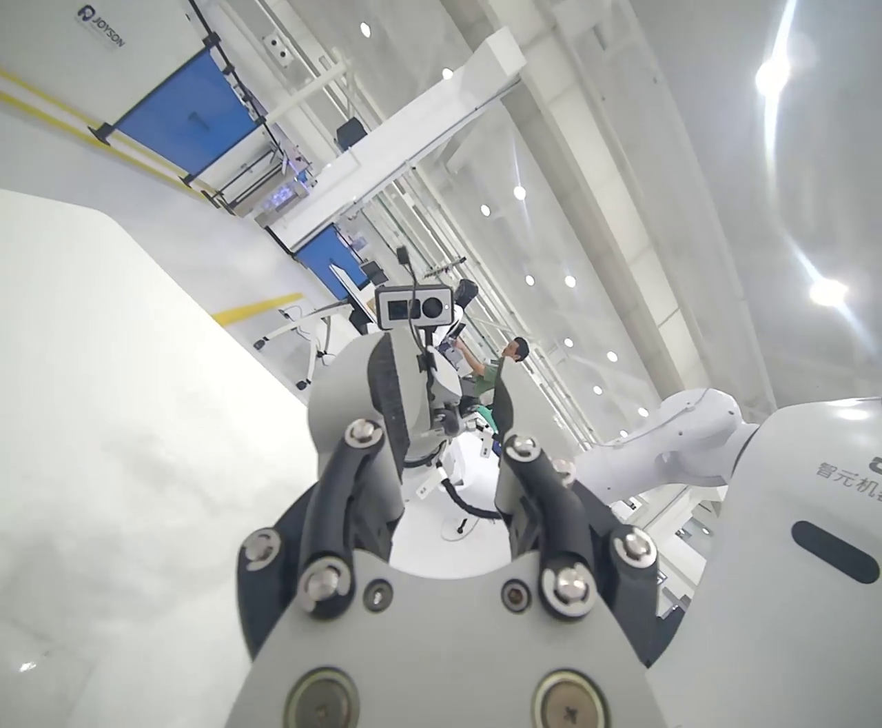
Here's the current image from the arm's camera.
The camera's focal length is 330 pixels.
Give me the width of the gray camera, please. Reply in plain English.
From the image, the width of the gray camera is estimated at 3.0 centimeters.
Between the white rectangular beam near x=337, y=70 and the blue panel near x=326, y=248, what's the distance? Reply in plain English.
The direct distance between the white rectangular beam near x=337, y=70 and the blue panel near x=326, y=248 works out to 227.0 centimeters.
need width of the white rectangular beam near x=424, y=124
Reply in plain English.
The true width of the white rectangular beam near x=424, y=124 is 58.4 centimeters.
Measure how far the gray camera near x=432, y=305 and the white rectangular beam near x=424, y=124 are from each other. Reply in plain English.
The white rectangular beam near x=424, y=124 lies at a distance from the gray camera near x=432, y=305 of about 452.5 centimeters.
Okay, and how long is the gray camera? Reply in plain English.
The object referred to as the gray camera is roughly 6.4 centimeters long.
